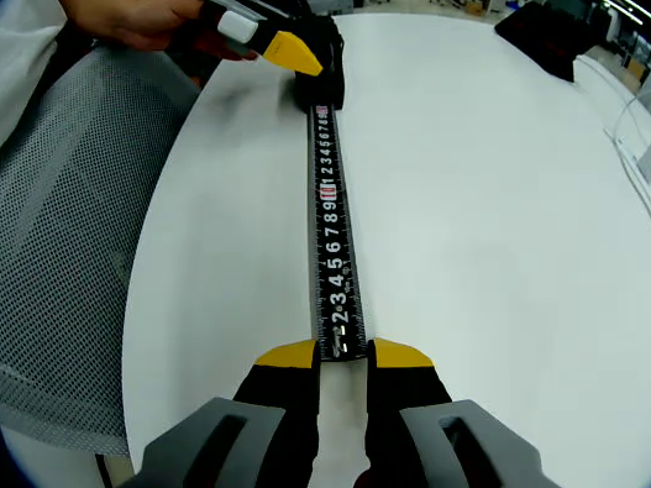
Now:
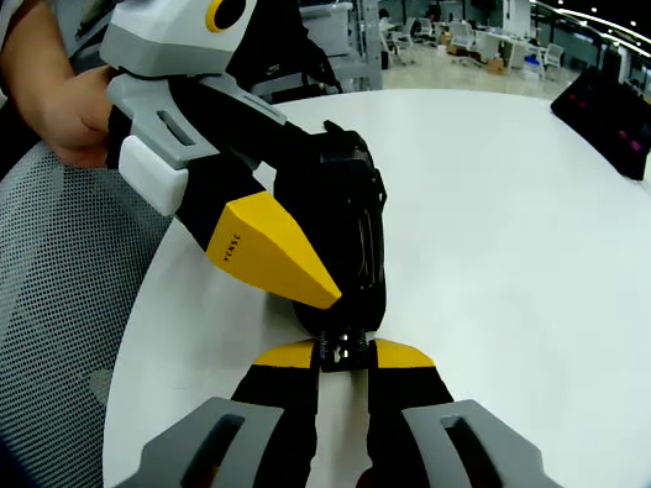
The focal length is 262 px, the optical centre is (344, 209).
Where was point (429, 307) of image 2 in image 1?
[374, 103]
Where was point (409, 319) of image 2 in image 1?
[362, 108]
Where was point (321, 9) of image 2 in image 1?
out of view
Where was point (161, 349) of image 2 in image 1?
[201, 152]
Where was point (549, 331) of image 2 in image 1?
[454, 118]
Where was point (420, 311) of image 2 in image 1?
[368, 105]
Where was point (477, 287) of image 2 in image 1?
[404, 97]
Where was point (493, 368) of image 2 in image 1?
[415, 127]
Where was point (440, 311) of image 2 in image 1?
[380, 104]
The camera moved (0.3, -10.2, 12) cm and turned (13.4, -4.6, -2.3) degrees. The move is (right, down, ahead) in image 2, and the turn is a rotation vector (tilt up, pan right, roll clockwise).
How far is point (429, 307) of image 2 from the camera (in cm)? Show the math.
In image 1: (374, 103)
Lens distortion: too large to triangulate
Depth by eye ≈ 14.0 cm
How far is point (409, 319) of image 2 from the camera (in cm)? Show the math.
In image 1: (362, 108)
Lens distortion: too large to triangulate
Depth by eye ≈ 13.6 cm
